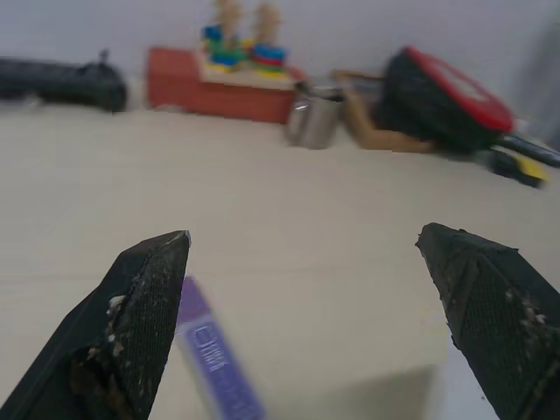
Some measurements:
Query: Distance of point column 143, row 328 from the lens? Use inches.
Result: The camera is 3 in from point column 143, row 328.
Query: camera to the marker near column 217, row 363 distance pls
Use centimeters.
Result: The marker near column 217, row 363 sits about 22 cm away.
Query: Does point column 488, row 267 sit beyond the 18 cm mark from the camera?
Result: Nope
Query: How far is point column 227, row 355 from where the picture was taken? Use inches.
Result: Somewhere near 9 in.
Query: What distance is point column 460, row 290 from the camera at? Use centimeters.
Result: Close to 8 cm.
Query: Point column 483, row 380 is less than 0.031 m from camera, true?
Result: Nope
